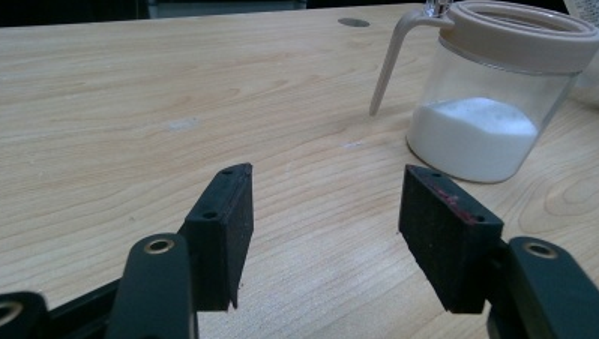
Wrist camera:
- Could you estimate how much farther pixel <17, 21> is from the camera than the jar located at <496, 104>? Reply in plain English.
- by 1.061 m
- What's the distance to pixel <452, 57> from the camera position? Reply in plain English.
- Looks like 0.187 m.
- Depth reading at pixel <5, 177>? Reply in plain English.
- Somewhere near 0.180 m.
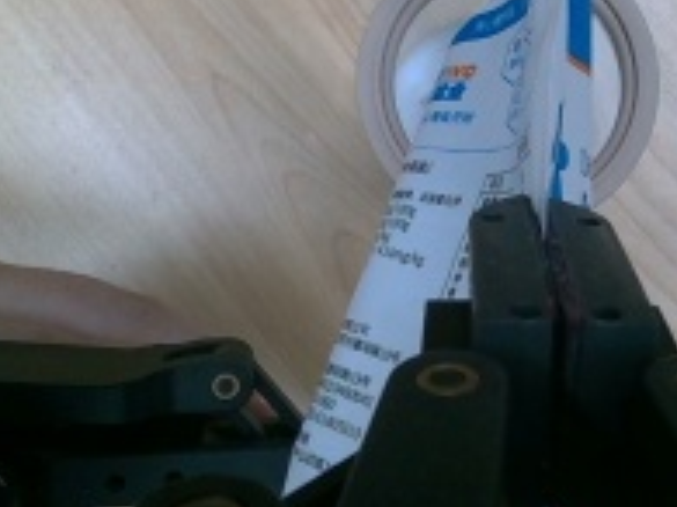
- Could you estimate how much farther pixel <126, 102> is from the camera than the pouch located at <501, 168>? Reply in plain English.
- by 0.147 m
- What's the distance to pixel <418, 366> from the camera position? Reply in plain English.
- Looks like 0.076 m.
- Depth reading at pixel <470, 203>? Reply in plain English.
- Somewhere near 0.152 m.
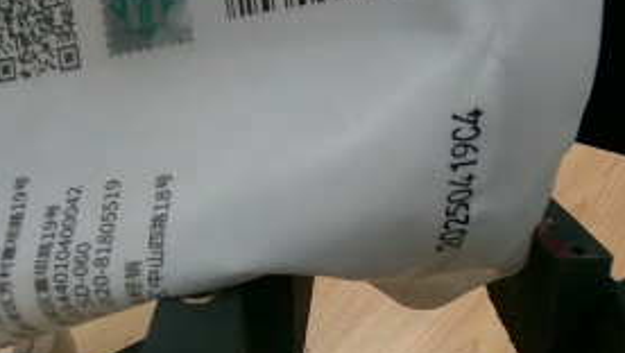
- What's the distance to the white printed plastic pouch located at <245, 107> from the camera position? Reply in plain English.
- Looks like 0.062 m.
- Depth reading at pixel <218, 48>? Reply in plain English.
- Somewhere near 0.064 m.
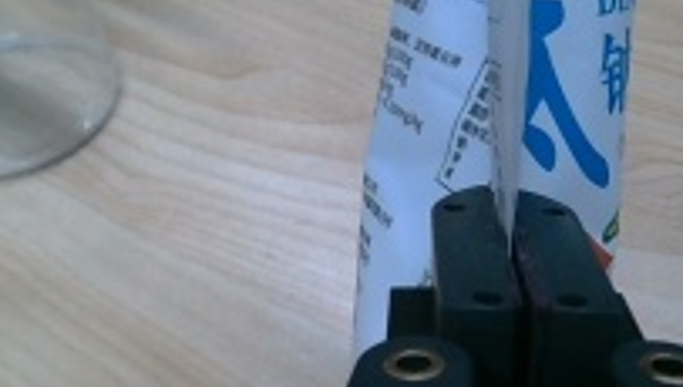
- What's the distance to pixel <634, 129> from the camera position? Reply in plain English.
- Looks like 0.260 m.
- Depth reading at pixel <418, 307>? Reply in plain English.
- Somewhere near 0.091 m.
